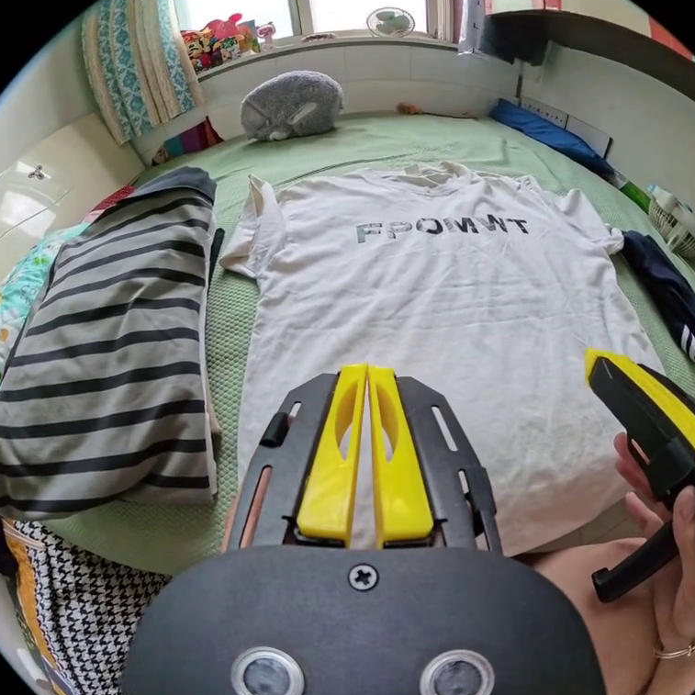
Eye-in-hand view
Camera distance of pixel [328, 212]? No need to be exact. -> ~40 centimetres
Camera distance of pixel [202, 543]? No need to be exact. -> ~19 centimetres
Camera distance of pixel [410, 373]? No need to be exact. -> ~25 centimetres
